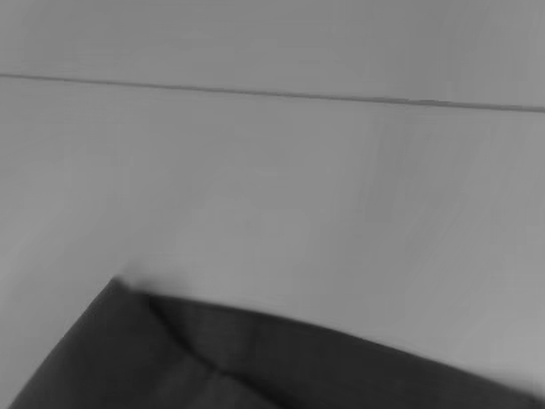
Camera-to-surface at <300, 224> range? About 43.6 centimeters
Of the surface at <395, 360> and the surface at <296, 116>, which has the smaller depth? The surface at <395, 360>
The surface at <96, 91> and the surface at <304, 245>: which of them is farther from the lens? The surface at <96, 91>
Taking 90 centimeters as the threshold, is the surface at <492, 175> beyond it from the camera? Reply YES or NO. NO
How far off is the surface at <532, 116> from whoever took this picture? About 39.8 centimeters
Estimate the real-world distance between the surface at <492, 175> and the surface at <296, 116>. About 13.3 centimeters
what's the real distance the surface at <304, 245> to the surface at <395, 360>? About 8.6 centimeters
